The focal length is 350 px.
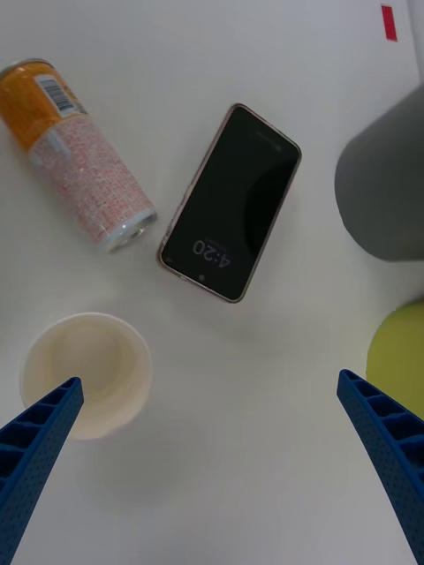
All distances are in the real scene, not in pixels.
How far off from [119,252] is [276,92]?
236mm

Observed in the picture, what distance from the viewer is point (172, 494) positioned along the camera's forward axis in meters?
0.29

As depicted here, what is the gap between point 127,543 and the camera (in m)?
0.27

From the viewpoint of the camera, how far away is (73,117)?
234 millimetres

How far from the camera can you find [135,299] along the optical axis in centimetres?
28.9

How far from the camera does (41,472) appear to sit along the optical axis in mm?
105

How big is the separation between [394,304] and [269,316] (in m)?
0.16

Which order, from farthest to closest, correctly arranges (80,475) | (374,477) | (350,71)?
(350,71), (374,477), (80,475)

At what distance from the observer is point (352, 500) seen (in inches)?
13.72

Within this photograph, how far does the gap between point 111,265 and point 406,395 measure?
29.0cm

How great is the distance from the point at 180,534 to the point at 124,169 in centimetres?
29.6

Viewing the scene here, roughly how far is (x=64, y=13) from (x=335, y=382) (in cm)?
41.7

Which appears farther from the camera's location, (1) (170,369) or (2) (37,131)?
(1) (170,369)

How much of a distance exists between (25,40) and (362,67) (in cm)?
35.7

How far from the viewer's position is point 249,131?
0.30 meters

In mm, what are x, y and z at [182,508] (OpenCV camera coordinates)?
(-24, 189, 288)

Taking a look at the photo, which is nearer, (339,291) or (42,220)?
(42,220)

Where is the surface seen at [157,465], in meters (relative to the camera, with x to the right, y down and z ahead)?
(-0.044, 0.151, 0.284)

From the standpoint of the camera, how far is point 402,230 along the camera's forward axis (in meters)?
0.32

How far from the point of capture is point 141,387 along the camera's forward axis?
21.0 cm

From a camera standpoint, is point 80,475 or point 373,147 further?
point 373,147

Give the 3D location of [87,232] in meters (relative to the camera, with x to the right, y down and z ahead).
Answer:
(-0.089, -0.037, 0.251)

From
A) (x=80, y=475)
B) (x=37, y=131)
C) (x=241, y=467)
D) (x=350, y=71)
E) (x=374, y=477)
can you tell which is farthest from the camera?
(x=350, y=71)
